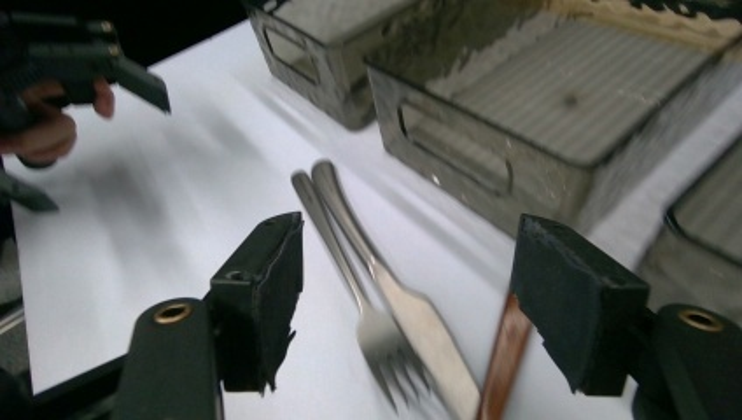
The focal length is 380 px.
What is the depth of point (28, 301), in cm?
26.9
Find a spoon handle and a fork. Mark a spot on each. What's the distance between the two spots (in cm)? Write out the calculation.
Spoon handle: pixel (501, 356), depth ≈ 18.0 cm
Fork: pixel (349, 266), depth ≈ 23.1 cm
Offset in the image plane ≈ 8.3 cm
Depth offset = 23.1 − 18.0 = 5.1 cm
Straight-line distance = √(offset in the image plane² + depth offset²) = √(8.3² + 5.1²) = 9.7 cm
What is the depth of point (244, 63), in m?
0.430
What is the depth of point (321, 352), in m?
0.203
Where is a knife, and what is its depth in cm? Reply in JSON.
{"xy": [412, 308], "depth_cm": 20.6}
